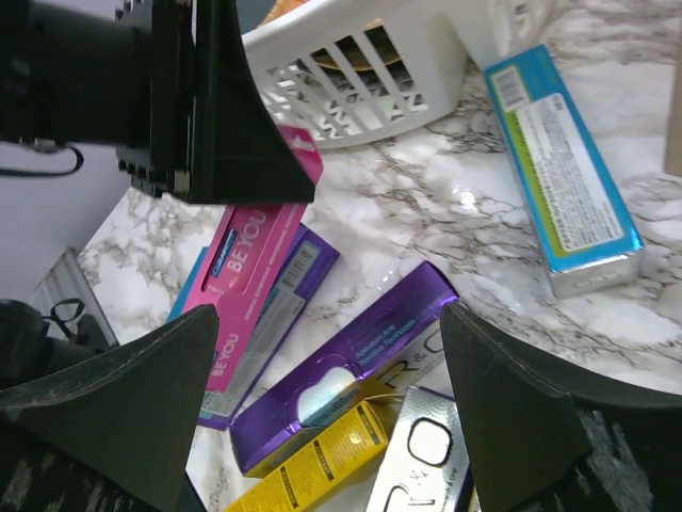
the blue carton seen at (559, 171) vs the point at (449, 187) closest = The blue carton seen at (559, 171).
the purple carton seen at (368, 352) depth = 266 millimeters.
distance between the purple carton seen at (368, 352) and the blue carton seen at (559, 171) = 165 millimeters.
front-most of the point at (515, 154), the point at (107, 491) = The point at (107, 491).
